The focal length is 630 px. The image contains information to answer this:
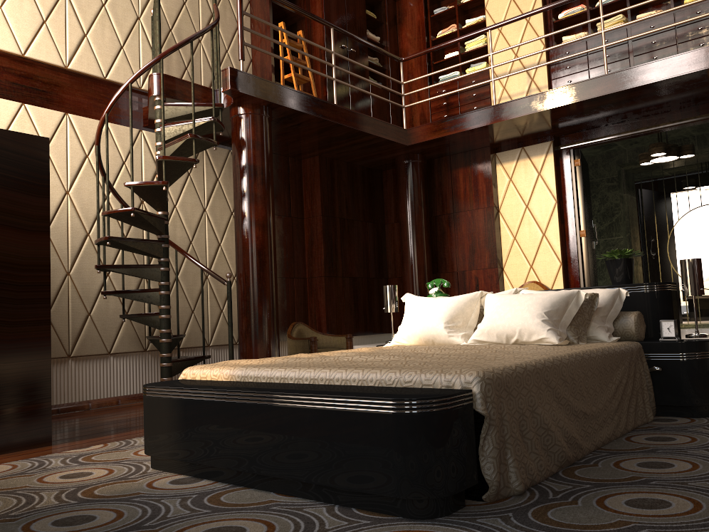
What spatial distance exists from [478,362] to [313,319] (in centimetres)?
426

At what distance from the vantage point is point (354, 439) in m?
1.78

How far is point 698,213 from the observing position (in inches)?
271

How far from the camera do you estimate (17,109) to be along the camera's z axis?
4339 mm

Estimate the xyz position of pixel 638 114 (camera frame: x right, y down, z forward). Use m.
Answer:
(2.48, -1.32, 5.48)

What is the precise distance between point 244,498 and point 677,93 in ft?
15.4

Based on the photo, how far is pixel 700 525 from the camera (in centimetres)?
152

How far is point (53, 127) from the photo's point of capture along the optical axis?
452cm

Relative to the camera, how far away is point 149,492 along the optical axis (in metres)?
2.10

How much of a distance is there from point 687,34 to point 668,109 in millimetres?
634

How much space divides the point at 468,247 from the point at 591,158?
2136 millimetres

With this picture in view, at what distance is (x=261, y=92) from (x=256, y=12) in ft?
5.94

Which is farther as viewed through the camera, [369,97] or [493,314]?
[369,97]

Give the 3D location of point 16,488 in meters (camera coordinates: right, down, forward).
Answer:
(-1.19, 0.79, 2.24)

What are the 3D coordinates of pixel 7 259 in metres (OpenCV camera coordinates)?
(-1.67, -0.03, 3.04)

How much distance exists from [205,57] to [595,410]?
4.61 m

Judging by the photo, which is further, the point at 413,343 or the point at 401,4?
the point at 401,4

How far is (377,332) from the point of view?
6809 mm

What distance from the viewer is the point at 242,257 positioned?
4703mm

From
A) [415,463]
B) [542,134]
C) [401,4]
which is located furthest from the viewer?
[401,4]

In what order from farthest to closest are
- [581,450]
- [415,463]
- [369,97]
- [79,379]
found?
[369,97] → [79,379] → [581,450] → [415,463]

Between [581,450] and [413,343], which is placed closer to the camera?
[581,450]

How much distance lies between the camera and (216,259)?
218 inches
